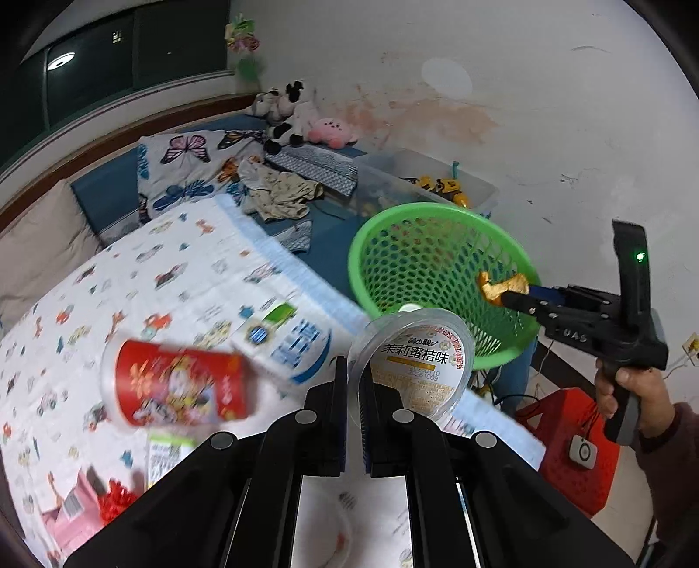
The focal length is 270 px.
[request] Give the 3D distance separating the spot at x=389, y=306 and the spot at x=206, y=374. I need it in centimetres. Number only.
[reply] 41.6
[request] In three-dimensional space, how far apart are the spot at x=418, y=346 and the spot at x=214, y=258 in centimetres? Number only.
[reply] 32.0
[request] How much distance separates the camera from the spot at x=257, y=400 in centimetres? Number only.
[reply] 22.1
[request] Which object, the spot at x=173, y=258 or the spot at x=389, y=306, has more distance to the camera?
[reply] spot at x=389, y=306
